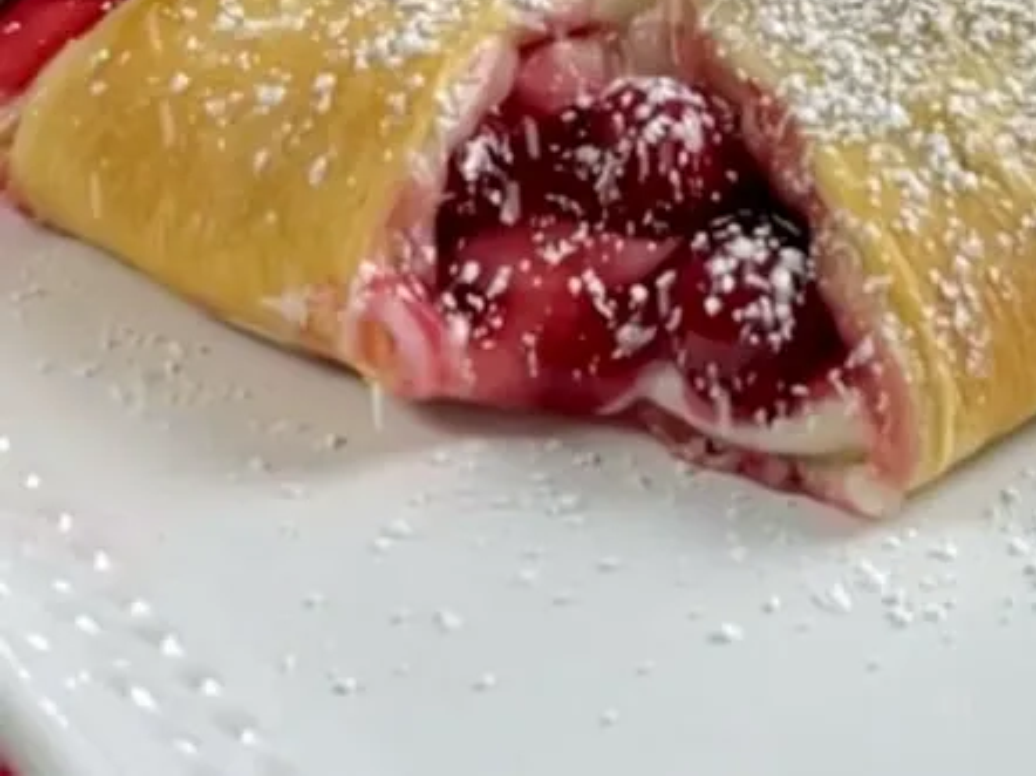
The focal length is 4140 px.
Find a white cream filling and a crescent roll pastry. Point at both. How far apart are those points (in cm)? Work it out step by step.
White cream filling: at (760, 437), depth: about 43.9 cm
Crescent roll pastry: at (978, 165), depth: about 44.9 cm
Difference across the image: about 3.7 cm
Depth difference = 44.9 - 43.9 = 1.0 cm
Distance = sqrt(difference across the image^2 + depth difference^2) = sqrt(3.7^2 + 1.0^2) = 3.8 cm
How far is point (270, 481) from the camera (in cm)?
43.9
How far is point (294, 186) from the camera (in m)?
0.451
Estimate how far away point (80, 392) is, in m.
0.451
